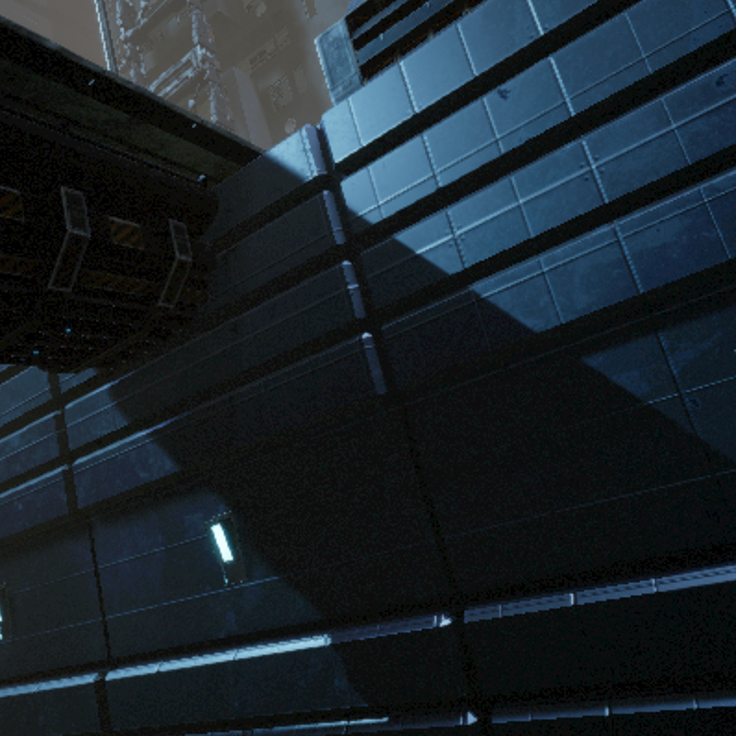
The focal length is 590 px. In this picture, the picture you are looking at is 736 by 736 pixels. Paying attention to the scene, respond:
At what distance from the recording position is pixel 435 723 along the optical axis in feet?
20.2

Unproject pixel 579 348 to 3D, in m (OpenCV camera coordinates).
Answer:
(2.08, -0.19, 5.65)

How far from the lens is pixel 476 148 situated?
20.0ft

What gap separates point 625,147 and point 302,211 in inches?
150

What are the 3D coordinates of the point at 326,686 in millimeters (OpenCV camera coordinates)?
(-448, 3624, 6889)

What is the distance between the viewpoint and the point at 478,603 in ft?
20.5

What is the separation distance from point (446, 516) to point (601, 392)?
212cm

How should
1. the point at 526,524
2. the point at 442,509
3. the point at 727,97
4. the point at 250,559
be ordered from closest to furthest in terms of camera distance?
the point at 727,97, the point at 526,524, the point at 442,509, the point at 250,559

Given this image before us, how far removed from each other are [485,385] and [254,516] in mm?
3639

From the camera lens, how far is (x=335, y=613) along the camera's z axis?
23.4 ft

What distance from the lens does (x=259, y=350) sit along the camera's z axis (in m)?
7.64

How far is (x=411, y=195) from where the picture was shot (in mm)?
6503

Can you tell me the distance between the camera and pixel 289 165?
7493 millimetres

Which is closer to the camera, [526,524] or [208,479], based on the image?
[526,524]

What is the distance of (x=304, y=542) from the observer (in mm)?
7409

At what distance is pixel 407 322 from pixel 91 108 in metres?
4.17

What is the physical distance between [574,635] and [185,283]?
6.07m

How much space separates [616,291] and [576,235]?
77cm

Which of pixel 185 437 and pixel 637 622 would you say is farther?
pixel 185 437

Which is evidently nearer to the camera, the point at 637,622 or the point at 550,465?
the point at 637,622

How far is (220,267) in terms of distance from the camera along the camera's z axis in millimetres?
8085

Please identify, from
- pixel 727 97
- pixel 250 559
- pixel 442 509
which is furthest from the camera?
pixel 250 559

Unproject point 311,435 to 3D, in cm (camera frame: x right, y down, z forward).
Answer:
(-67, 83, 741)
